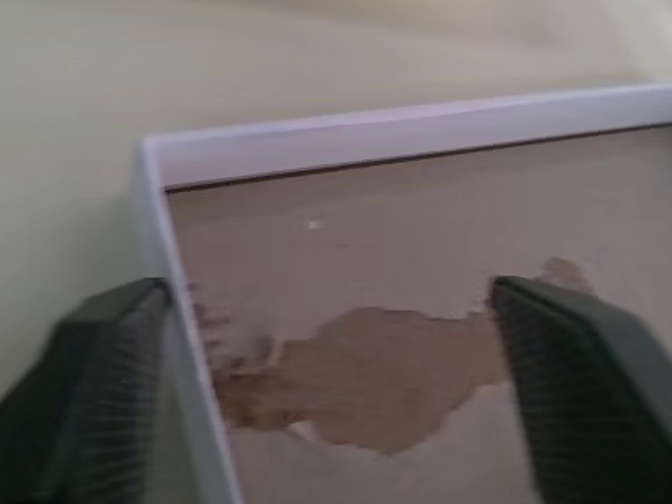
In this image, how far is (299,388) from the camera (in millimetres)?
128

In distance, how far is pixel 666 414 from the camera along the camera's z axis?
6.5 cm

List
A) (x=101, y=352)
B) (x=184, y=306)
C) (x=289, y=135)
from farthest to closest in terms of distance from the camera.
(x=289, y=135), (x=184, y=306), (x=101, y=352)

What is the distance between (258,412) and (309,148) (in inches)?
2.28

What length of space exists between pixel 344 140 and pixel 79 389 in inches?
3.76

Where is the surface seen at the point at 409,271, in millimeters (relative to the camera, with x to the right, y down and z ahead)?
(17, 5, 152)

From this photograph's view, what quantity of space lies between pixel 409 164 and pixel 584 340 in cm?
9.5

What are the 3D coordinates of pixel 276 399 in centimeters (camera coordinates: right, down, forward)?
(-1.1, 2.9, 12.5)

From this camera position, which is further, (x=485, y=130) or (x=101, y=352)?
(x=485, y=130)

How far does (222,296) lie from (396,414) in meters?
0.043

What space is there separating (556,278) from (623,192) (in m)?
0.049

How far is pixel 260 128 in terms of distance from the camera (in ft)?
0.428

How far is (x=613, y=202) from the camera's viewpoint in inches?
7.85

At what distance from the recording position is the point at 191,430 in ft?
0.361

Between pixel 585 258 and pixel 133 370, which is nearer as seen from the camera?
pixel 133 370

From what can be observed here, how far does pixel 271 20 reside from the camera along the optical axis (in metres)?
0.174

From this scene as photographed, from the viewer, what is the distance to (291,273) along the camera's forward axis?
138 mm

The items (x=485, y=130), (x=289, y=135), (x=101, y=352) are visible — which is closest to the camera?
(x=101, y=352)

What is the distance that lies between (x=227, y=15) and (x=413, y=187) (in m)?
0.066

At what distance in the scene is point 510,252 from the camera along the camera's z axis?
6.71 inches

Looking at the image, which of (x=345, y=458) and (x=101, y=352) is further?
(x=345, y=458)

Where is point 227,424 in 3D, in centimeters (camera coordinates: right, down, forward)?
(-2.0, 3.2, 11.9)

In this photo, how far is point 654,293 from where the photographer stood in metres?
0.193
